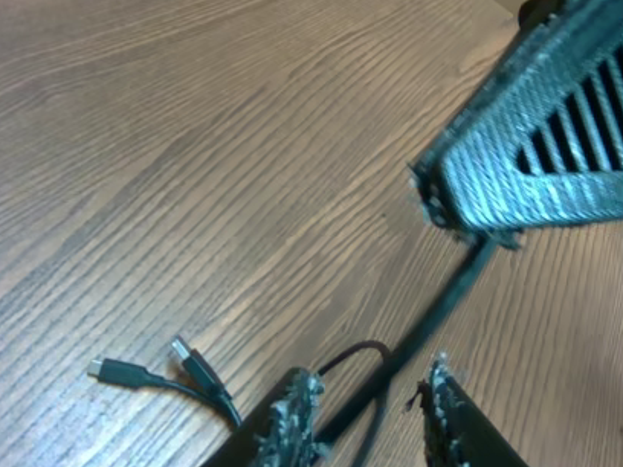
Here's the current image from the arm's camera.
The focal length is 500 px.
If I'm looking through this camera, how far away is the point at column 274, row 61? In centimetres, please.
That's 49.9 cm.

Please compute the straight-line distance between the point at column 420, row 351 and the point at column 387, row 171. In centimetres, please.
Around 17.6 cm, point to point.

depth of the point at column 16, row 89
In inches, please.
The point at column 16, row 89 sits about 15.3 in away.

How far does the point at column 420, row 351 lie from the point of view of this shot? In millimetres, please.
Roughly 373 mm from the viewpoint.

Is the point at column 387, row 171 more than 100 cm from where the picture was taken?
no

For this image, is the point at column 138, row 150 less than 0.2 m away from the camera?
no

